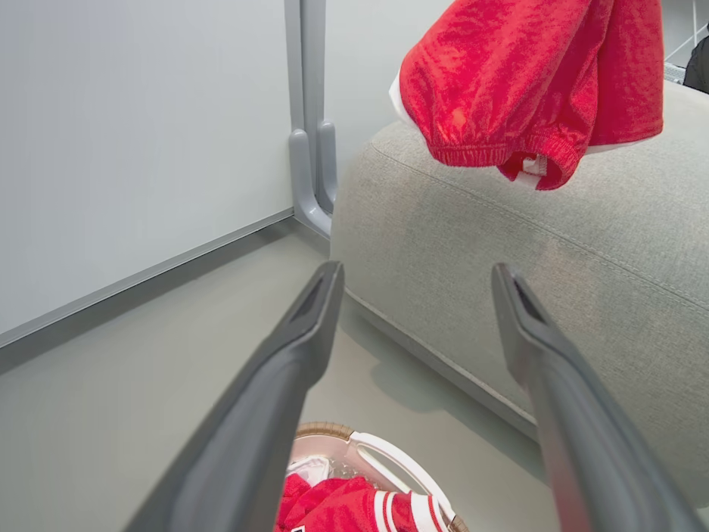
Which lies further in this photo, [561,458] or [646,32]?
[646,32]

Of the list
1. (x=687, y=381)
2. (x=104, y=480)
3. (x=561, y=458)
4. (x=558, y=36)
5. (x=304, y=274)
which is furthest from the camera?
(x=304, y=274)

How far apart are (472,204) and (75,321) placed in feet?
2.120

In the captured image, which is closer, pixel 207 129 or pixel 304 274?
pixel 207 129

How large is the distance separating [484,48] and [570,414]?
0.843 ft

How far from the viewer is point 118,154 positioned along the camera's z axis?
530 millimetres

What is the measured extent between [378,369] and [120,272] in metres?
0.428

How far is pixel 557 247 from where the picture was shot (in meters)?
0.336

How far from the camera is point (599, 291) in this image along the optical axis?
12.33 inches

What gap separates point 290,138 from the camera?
708 mm

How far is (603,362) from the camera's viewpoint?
0.319 m

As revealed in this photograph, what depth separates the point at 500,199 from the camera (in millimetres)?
375

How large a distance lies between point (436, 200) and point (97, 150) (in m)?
0.439

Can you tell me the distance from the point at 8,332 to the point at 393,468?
545 mm

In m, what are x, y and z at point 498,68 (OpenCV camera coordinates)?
(0.096, -0.132, 0.234)

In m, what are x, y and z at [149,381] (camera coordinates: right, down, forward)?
(-0.295, 0.168, 0.563)

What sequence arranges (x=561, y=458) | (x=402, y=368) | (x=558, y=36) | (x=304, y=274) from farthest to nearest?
1. (x=304, y=274)
2. (x=402, y=368)
3. (x=558, y=36)
4. (x=561, y=458)

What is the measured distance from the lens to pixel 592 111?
0.839ft

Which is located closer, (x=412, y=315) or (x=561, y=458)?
(x=561, y=458)

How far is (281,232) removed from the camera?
865mm

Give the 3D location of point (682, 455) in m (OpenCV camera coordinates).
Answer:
(0.317, 0.185, 0.295)

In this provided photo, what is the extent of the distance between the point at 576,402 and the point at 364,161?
1.464ft

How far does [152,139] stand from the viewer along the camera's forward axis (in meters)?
0.551
